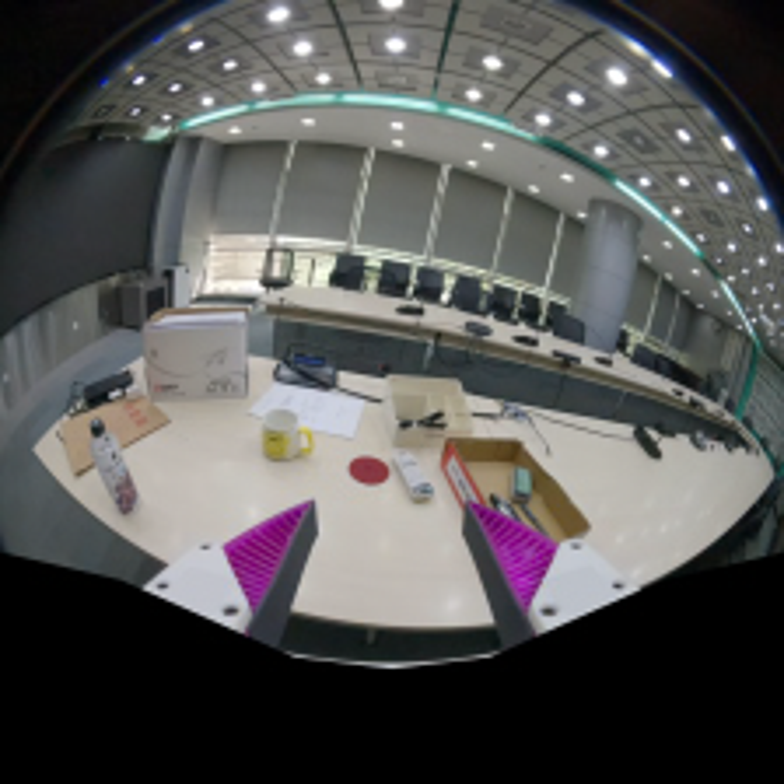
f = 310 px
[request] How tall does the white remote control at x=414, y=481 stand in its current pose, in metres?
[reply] 0.029 m
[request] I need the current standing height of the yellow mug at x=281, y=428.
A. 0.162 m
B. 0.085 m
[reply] B.
